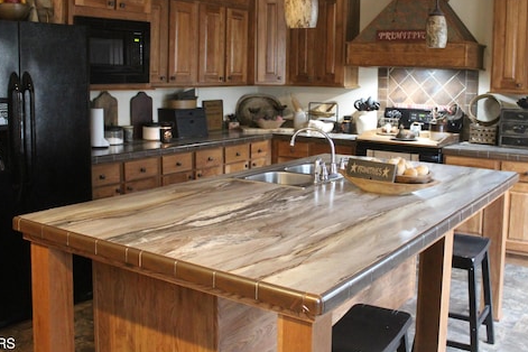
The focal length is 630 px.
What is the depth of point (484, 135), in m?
5.39
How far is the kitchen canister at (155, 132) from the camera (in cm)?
535.5
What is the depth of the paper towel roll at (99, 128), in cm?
473.8
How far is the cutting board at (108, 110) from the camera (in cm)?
523.4
